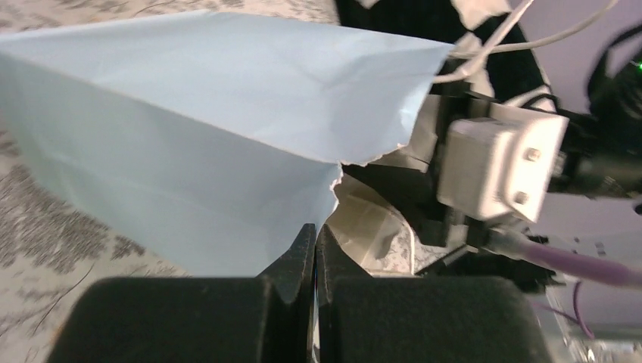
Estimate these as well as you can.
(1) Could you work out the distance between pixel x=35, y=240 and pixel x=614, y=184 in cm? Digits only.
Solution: 43.3
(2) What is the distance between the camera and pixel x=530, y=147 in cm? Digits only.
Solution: 13.7
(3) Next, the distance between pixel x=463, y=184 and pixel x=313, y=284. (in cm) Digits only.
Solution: 9.7
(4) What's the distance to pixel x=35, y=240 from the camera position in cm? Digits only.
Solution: 27.1
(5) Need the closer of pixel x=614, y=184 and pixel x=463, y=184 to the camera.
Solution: pixel x=463, y=184
